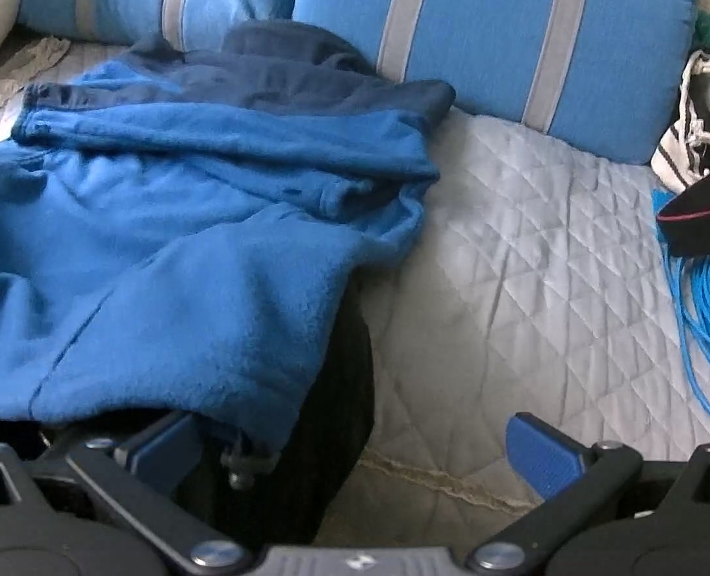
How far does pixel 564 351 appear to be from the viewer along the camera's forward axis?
1.175 feet

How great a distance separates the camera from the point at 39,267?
1.003 feet

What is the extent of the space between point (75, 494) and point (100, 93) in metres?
0.566

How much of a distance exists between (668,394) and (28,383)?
45.2cm

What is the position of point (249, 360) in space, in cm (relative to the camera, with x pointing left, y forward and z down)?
(3.7, 16.3, 2.5)

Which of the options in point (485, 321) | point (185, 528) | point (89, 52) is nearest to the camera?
point (185, 528)

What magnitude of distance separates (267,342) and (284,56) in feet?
1.861

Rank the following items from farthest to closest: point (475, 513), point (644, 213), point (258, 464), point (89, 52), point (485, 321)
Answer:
point (89, 52), point (644, 213), point (485, 321), point (475, 513), point (258, 464)

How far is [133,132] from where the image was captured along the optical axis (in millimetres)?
441

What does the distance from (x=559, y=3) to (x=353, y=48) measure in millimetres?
303

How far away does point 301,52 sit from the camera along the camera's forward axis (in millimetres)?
611

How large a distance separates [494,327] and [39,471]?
338 mm

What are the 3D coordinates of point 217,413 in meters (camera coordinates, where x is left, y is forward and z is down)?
(0.045, 0.151, 0.042)

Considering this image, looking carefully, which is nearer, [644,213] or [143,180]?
[143,180]

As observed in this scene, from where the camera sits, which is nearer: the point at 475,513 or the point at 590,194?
the point at 475,513

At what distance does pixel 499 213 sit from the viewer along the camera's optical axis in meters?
0.468

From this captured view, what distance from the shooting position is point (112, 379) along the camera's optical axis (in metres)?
0.165

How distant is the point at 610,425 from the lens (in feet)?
1.036

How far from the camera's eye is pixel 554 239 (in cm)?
45.2

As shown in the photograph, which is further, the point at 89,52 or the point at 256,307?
the point at 89,52

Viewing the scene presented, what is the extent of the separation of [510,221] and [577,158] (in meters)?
0.220

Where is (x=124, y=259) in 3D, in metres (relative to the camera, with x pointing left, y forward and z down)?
(0.177, 0.338, -0.023)

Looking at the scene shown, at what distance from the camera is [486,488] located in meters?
0.281
